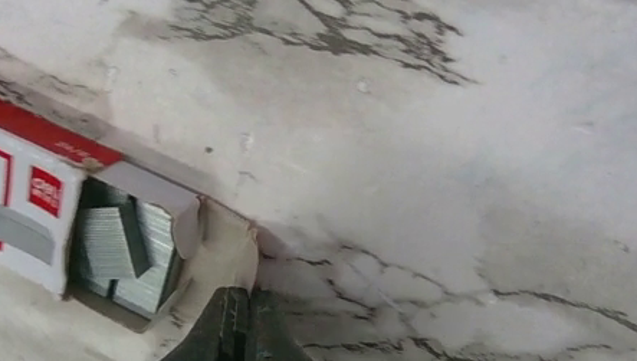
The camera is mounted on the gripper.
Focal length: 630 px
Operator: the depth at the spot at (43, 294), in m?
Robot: Approximately 0.169 meters
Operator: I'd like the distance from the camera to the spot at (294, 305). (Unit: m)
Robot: Approximately 0.150 meters
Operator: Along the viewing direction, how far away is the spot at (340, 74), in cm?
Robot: Approximately 13.0 centimeters
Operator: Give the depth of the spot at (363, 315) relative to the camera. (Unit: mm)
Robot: Approximately 146 millimeters
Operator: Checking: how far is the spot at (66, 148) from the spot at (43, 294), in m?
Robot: Approximately 0.052 meters
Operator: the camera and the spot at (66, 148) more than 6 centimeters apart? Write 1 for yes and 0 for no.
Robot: 1
